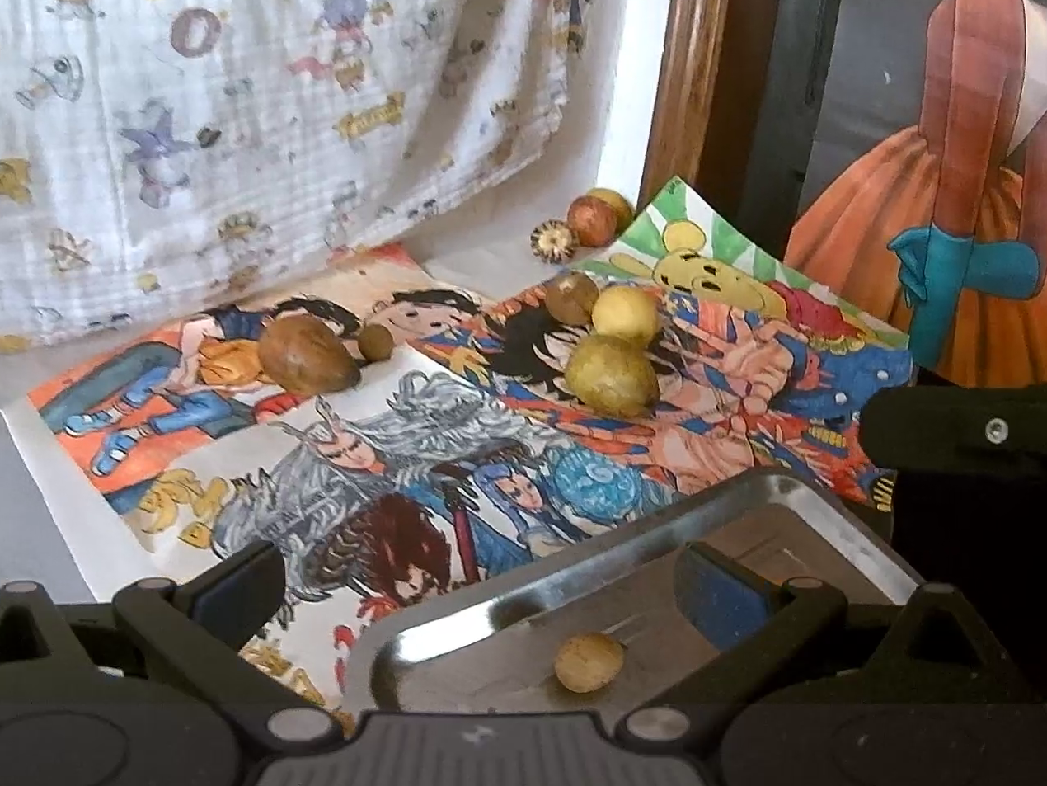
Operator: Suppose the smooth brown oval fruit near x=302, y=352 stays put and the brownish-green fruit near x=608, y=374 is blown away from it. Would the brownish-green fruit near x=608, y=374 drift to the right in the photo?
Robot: Yes
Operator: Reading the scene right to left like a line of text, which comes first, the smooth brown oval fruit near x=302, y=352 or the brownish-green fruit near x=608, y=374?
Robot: The brownish-green fruit
